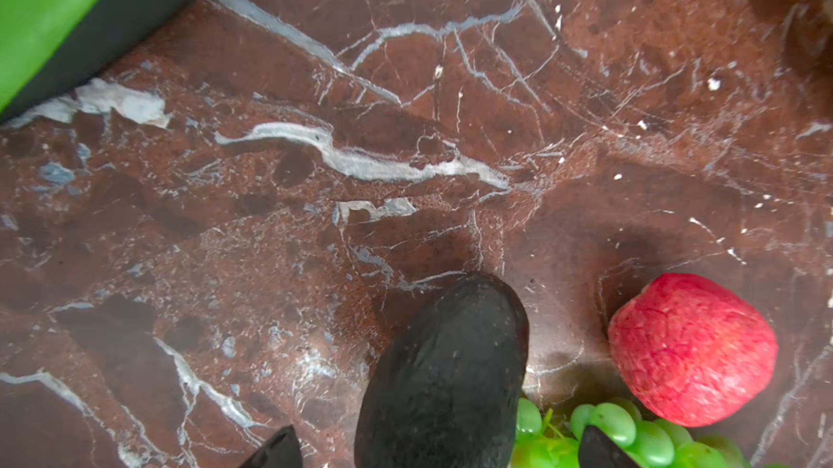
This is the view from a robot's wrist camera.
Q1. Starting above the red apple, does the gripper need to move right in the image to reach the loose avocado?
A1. no

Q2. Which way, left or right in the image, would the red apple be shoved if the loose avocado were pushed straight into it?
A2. right

